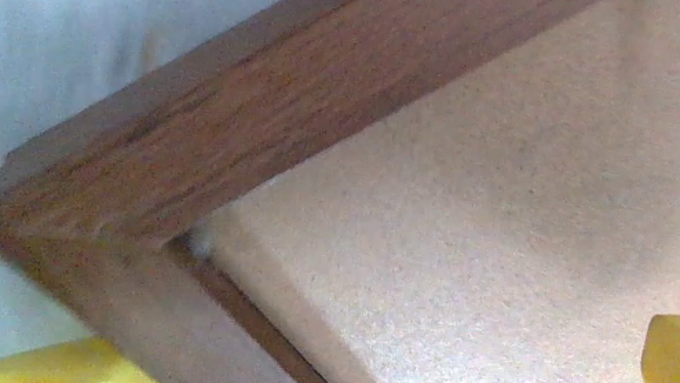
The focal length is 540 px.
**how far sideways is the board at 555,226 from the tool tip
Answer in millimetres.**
right: 26 millimetres

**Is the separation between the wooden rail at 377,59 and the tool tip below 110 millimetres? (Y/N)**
Y

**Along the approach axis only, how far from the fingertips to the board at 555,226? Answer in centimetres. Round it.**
roughly 2 centimetres

